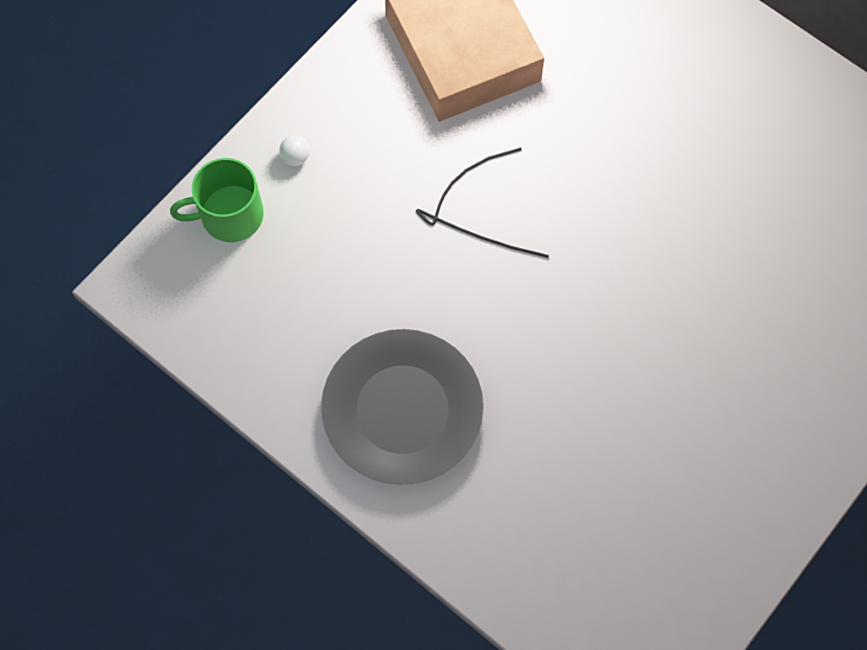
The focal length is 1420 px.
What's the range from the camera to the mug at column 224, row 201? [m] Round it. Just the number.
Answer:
2.0
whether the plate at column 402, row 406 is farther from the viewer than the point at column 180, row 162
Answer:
No
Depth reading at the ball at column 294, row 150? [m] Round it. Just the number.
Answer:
2.0
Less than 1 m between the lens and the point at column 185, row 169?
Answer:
No
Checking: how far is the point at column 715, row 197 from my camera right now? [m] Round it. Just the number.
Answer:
2.0
